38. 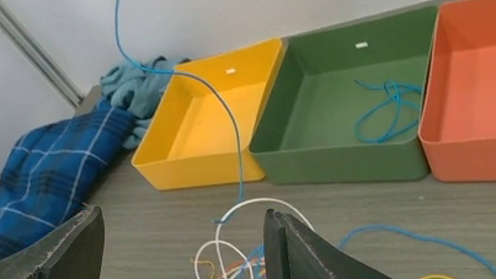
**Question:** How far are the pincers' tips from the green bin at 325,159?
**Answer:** Around 369mm, I'd say.

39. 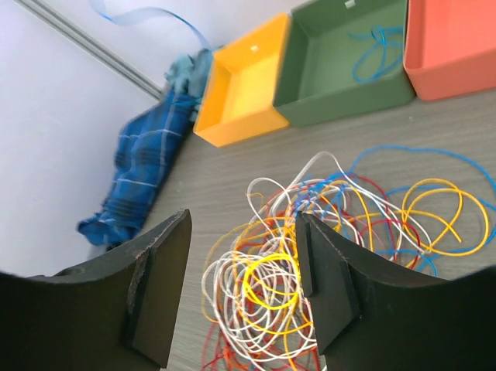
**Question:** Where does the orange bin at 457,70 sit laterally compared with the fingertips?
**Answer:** For the orange bin at 457,70: 208mm to the right.

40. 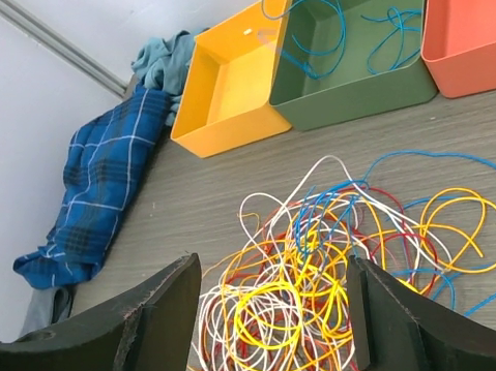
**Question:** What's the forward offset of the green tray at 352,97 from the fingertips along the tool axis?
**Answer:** About 291mm along the axis.

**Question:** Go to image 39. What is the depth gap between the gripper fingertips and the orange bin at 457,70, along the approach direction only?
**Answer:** Approximately 197mm.

